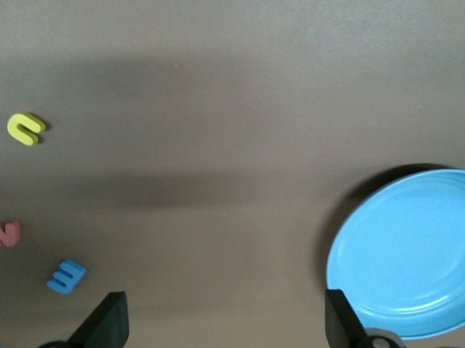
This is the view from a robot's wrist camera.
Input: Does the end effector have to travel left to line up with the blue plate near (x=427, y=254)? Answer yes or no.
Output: No.
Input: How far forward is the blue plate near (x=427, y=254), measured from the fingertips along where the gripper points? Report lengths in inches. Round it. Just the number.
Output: 7
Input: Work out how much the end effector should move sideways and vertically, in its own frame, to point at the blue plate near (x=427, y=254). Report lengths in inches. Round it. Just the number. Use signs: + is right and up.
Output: [8, -2]
